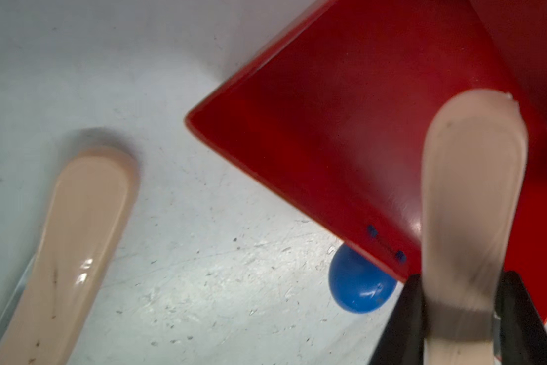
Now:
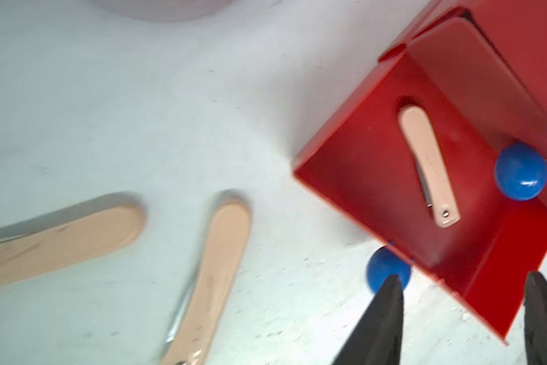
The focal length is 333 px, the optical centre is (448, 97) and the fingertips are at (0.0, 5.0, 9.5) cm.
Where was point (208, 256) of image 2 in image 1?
[51, 236]
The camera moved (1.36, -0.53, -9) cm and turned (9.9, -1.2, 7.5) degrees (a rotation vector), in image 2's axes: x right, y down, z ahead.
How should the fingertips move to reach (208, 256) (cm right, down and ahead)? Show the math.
In image 1: (51, 236)
Lens distortion: small
Without the rotation = (51, 236) rotated by (-9.9, 1.2, -7.5) degrees = (53, 362)
Disparity in x = 53 - 208 = -155 px
Pixels from centre = 53 - 448 = -395 px
Depth = (focal length * move right - pixels from centre * move ahead) / disparity = (333 * 1.36 - (-395) * (-9)) / (-155) = (452.88 - 3555) / (-155) = -3102.12 / (-155) = 20.0 cm
Right of the camera ~ -14.5 cm
Down from the camera ~ 9.0 cm
From the fingertips = (right, down, depth) - fingertips = (-14.5, 9.0, 20.0) - (0.0, 5.0, 9.5) = (-14.5, 4.0, 10.5) cm
Between the fingers? no
